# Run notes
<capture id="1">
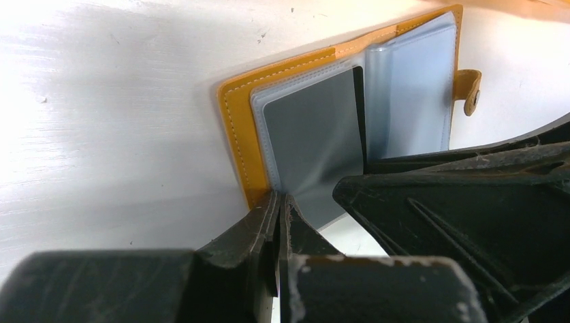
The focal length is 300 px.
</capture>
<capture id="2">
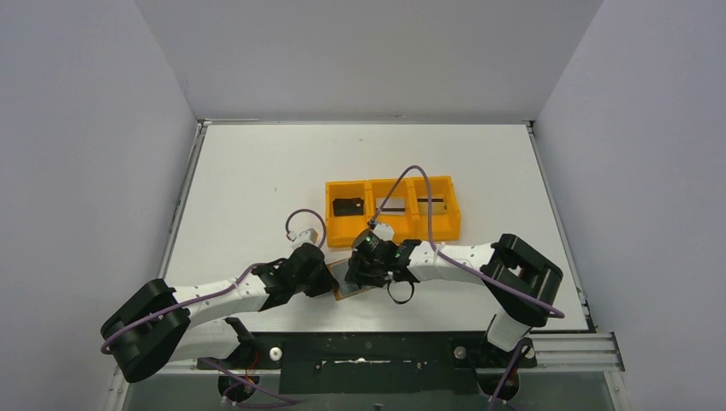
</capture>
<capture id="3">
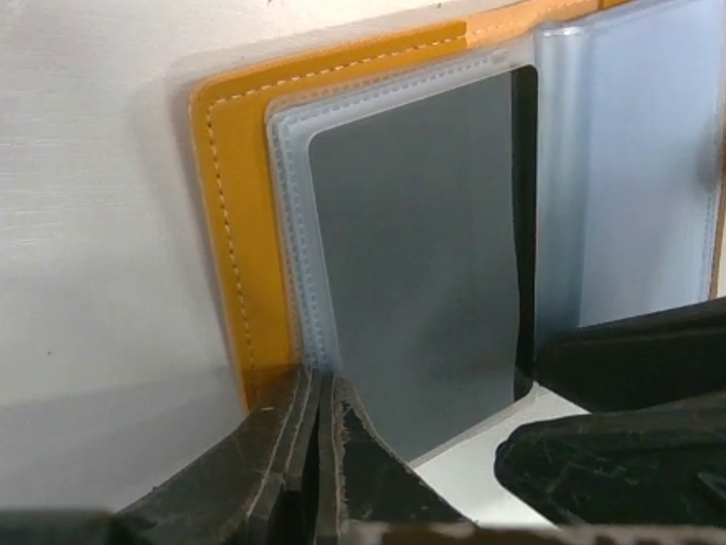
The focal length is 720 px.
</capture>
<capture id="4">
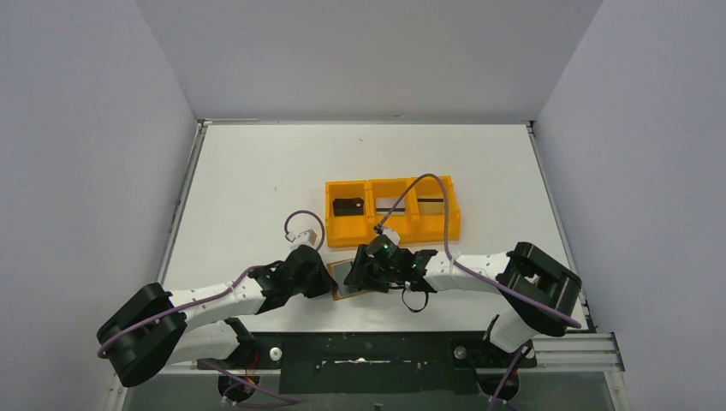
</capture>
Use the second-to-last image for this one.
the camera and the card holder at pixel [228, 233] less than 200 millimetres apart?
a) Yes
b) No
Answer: a) Yes
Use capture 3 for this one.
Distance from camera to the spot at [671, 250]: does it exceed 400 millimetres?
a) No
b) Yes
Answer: a) No
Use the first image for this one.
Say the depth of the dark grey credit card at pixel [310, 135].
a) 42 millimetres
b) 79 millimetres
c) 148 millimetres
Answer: c) 148 millimetres
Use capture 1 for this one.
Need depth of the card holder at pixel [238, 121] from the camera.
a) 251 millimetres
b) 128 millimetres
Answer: b) 128 millimetres
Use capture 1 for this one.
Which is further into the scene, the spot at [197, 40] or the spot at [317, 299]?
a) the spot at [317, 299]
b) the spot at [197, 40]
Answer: b) the spot at [197, 40]
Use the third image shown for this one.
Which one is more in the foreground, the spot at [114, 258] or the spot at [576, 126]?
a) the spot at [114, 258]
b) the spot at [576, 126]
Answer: a) the spot at [114, 258]
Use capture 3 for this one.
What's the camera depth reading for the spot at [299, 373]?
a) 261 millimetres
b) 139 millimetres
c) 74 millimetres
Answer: b) 139 millimetres
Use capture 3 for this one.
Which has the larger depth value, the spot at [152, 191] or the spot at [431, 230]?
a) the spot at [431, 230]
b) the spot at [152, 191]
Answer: a) the spot at [431, 230]
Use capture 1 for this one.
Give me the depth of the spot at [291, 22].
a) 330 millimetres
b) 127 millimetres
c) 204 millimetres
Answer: b) 127 millimetres
